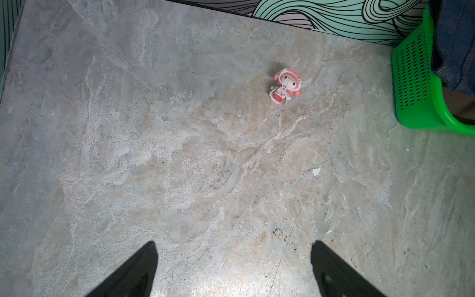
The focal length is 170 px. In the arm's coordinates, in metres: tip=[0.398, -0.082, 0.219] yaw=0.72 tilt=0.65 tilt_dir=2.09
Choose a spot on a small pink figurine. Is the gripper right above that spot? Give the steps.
Small pink figurine: pixel (287, 77)
Where the gripper would land: (214, 204)
Offset right in the image: about 0.135 m
Offset up in the image: about 0.219 m
Image right, in the arm's axes = (cos(yaw), sin(yaw)) = (cos(0.72), sin(0.72)) = (0.752, 0.659)
Image up, in the arm's axes = (-sin(yaw), cos(yaw)) = (-0.659, 0.752)
Move = offset right * image right + offset up * image up = 0.135 * (0.752, 0.659) + 0.219 * (-0.659, 0.752) = (-0.043, 0.254) m
New position = tip + move = (0.398, -0.082) + (-0.043, 0.254) = (0.355, 0.172) m
Distance to move = sqrt((-0.043)^2 + 0.254^2) = 0.258 m
Lined up (within 0.02 m)? 0.258 >= 0.02, so no
